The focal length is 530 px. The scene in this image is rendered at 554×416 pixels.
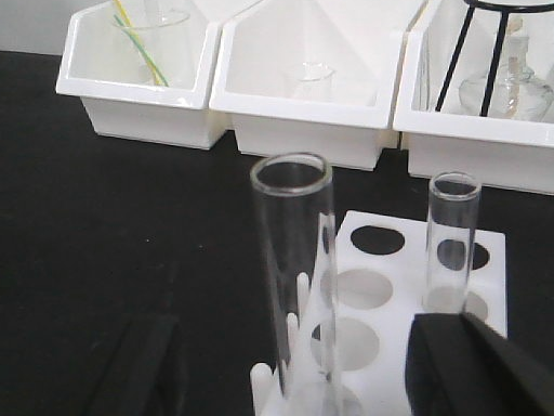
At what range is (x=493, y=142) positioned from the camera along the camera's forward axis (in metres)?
0.399

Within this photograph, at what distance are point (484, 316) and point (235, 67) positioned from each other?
0.339 meters

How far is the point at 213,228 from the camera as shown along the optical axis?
406 mm

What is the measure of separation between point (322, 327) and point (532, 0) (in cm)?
44.2

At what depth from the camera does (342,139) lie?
448 mm

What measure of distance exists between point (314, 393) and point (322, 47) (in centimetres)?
53.0

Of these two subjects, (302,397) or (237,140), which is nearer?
(302,397)

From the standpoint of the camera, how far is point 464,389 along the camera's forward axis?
8.5 cm

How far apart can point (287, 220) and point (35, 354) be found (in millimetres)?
256

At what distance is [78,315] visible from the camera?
13.31 inches

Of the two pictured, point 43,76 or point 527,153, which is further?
point 43,76

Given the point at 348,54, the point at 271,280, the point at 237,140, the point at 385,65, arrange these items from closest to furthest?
the point at 271,280 → the point at 385,65 → the point at 237,140 → the point at 348,54

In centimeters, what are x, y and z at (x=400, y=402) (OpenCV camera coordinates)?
(3.7, 5.8, 16.0)

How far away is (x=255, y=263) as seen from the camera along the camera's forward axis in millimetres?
368

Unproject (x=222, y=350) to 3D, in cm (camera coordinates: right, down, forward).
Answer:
(-3.1, 8.1, 30.6)

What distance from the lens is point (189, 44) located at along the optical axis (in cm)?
54.6

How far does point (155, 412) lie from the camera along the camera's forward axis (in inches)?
3.50

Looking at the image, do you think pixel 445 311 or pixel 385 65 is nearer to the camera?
pixel 445 311

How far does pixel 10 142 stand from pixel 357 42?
0.381m

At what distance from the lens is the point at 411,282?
8.00 inches

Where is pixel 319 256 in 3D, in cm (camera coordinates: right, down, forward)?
(1.0, 1.1, 12.1)

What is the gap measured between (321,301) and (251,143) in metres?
0.370

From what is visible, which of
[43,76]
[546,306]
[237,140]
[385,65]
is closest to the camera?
[546,306]
